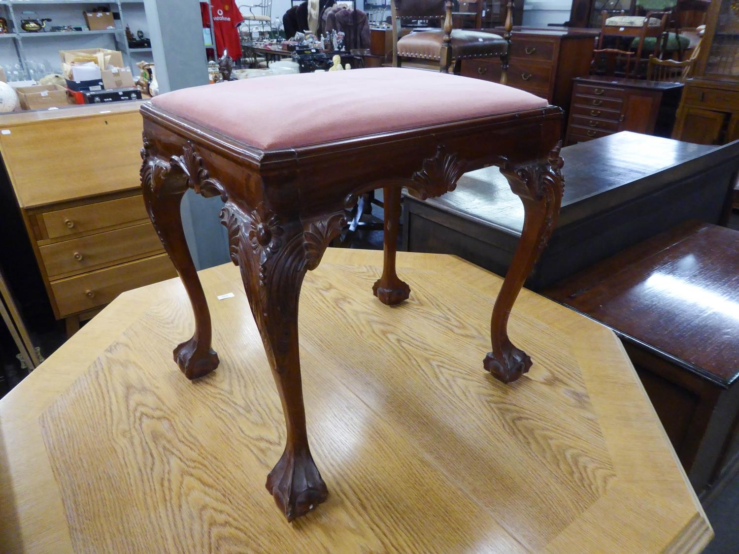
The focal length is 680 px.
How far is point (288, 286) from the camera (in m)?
0.833
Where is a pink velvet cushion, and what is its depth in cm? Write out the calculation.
Location: (338, 106)
Edge pixels: (157, 106), (545, 100)
Apparent span = √((545 − 157)² + (106 − 100)²) = 388 px
Physical span ≈ 52.8 cm
Distance = focal length × physical span / apparent span = 680 × 52.8 / 388 = 92.5 cm
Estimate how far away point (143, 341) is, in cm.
137.2
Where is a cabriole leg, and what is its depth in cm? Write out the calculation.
Location: (277, 326)
Edge pixels: (264, 205), (299, 515)
Apparent span = √((299 − 264)² + (515 − 205)²) = 312 px
Physical span ≈ 39.3 cm
Distance = focal length × physical span / apparent span = 680 × 39.3 / 312 = 85.7 cm
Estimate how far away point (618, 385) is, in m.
1.223
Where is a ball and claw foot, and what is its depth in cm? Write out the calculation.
Location: (296, 484)
Edge pixels: (290, 453), (301, 515)
Apparent span = √((301 − 290)² + (515 − 453)²) = 63 px
Physical span ≈ 8.8 cm
Distance = focal length × physical span / apparent span = 680 × 8.8 / 63 = 95.0 cm
